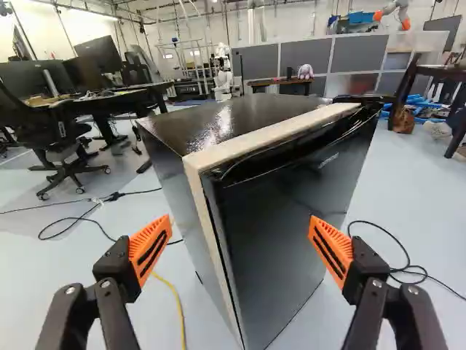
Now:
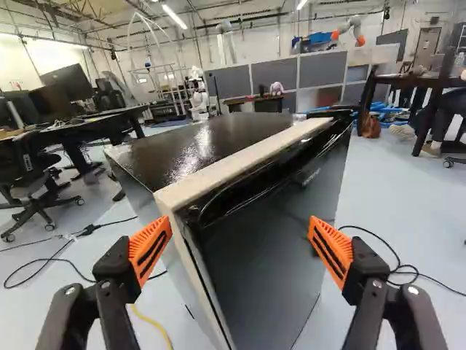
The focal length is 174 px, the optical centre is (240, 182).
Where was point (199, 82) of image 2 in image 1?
[225, 60]
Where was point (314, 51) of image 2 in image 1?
[352, 32]
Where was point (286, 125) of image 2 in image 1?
[310, 107]
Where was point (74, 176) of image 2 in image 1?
[102, 147]
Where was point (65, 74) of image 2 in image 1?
[97, 45]
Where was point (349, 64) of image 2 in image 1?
[389, 50]
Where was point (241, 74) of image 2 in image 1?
[269, 53]
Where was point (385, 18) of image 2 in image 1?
[437, 1]
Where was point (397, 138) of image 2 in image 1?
[430, 137]
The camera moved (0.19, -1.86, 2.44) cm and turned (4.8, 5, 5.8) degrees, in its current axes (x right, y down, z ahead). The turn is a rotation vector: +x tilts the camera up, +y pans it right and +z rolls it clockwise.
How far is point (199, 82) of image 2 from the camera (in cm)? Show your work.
Same point in image 1: (225, 60)
Lens distortion: small
Without the rotation = (225, 60) rotated by (-4.8, -5, -5.8) degrees = (200, 82)
Parallax in x = 200 - 199 = 1 px, too small to triangulate
Estimated depth ≈ 248.1 cm
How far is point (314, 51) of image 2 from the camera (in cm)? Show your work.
Same point in image 1: (352, 32)
Lens distortion: small
Without the rotation = (352, 32) rotated by (-4.8, -5, -5.8) degrees = (312, 53)
Parallax in x = 312 - 314 = -2 px, too small to triangulate
Estimated depth ≈ 316.0 cm
